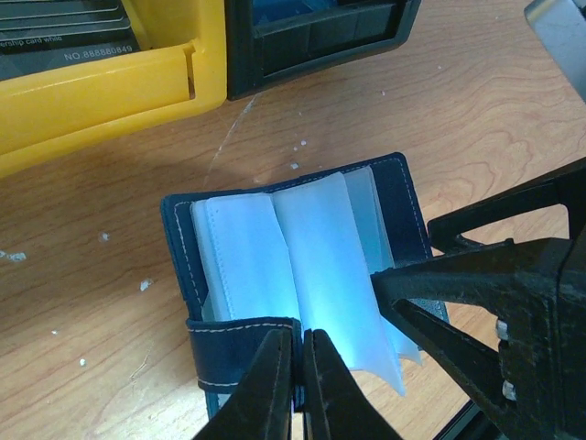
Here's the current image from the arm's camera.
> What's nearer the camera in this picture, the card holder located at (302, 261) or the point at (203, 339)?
The point at (203, 339).
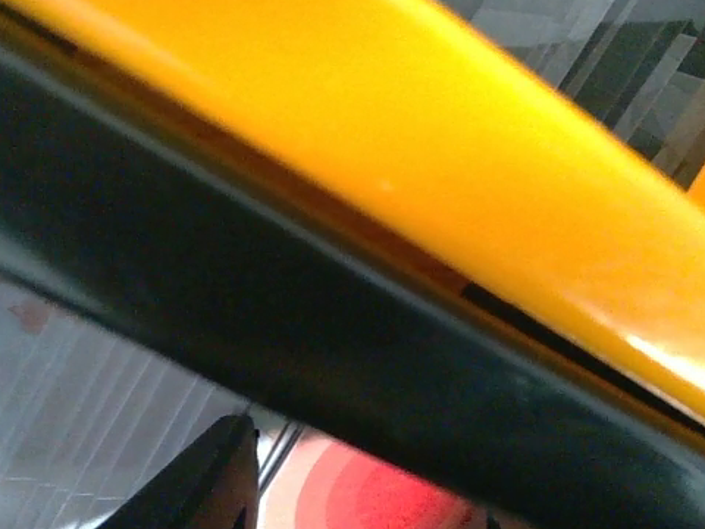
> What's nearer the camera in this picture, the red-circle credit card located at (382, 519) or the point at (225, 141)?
The point at (225, 141).
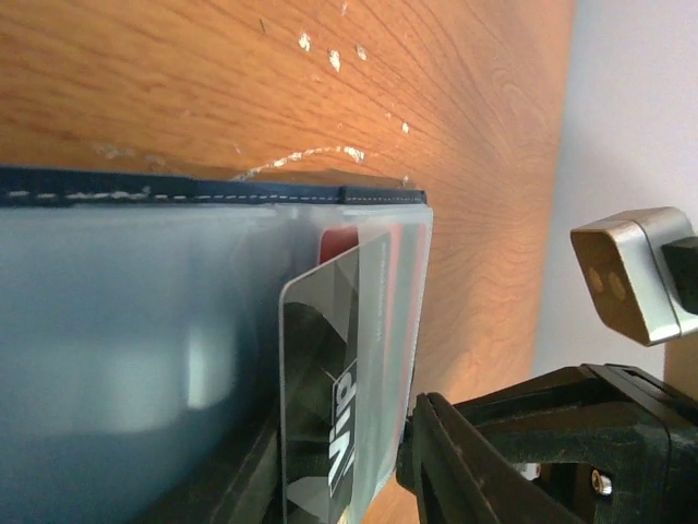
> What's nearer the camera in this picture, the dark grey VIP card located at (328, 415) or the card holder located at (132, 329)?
The card holder.
